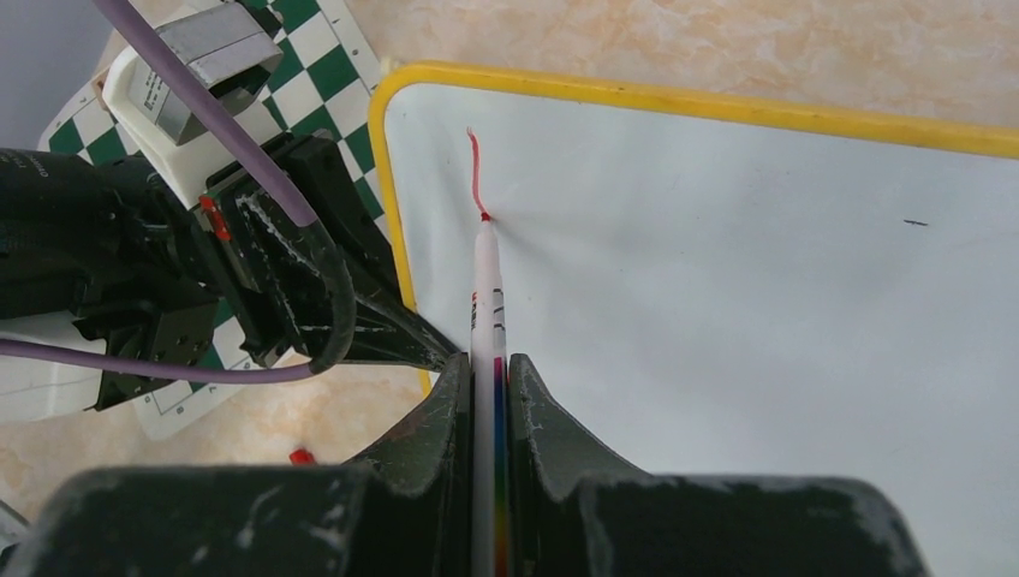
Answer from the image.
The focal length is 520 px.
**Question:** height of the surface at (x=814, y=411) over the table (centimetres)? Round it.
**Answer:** About 15 cm

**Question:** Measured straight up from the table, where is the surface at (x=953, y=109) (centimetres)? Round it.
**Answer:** About 0 cm

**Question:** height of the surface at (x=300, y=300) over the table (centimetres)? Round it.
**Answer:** About 15 cm

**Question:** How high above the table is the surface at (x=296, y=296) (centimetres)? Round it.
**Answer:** About 16 cm

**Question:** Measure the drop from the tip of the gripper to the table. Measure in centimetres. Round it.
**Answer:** About 22 cm

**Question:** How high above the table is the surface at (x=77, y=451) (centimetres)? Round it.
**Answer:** About 0 cm

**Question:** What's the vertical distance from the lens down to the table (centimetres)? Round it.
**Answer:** About 37 cm

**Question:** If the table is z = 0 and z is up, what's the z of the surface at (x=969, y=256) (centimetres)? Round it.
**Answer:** About 20 cm

